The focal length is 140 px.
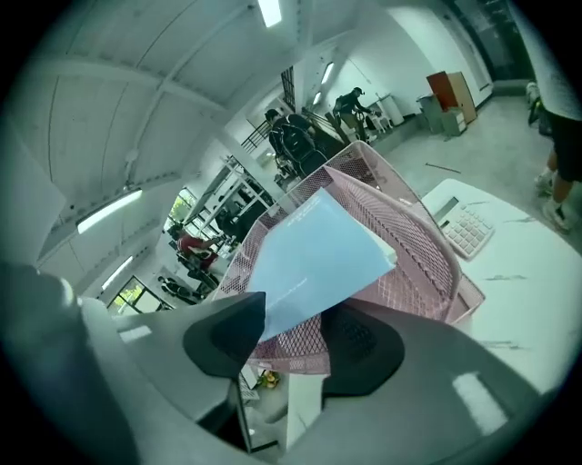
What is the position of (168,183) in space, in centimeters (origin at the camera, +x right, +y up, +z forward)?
(-289.2, 105.9, 251.1)

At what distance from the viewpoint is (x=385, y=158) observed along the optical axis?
237.5cm

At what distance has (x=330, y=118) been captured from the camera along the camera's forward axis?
3.55 meters

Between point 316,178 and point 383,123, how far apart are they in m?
3.80

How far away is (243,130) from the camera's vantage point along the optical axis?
694.5cm

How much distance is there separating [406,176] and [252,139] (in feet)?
27.34

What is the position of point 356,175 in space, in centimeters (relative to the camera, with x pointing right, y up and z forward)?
(14.9, 12.3, 29.0)

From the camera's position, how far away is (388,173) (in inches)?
8.96

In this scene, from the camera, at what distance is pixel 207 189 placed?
2.52 meters

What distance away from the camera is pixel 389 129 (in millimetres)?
2432

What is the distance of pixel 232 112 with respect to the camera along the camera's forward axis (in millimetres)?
2122

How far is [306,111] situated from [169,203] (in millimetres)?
6209

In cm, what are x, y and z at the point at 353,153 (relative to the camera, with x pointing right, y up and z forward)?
(14.0, 17.1, 27.5)

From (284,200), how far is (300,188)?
5.3 cm

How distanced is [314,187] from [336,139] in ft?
17.95

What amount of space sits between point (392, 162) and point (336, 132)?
283.1cm

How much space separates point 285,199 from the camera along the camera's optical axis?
355mm

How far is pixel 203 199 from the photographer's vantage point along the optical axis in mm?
2783
